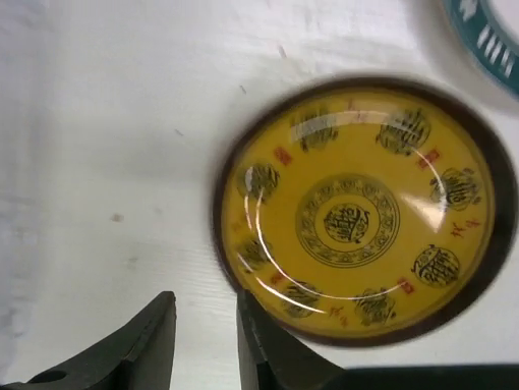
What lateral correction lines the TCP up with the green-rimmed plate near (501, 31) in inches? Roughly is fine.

6in right

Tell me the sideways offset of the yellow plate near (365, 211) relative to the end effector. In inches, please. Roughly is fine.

3in right

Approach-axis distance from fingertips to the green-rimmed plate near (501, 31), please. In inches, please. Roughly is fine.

roughly 5in

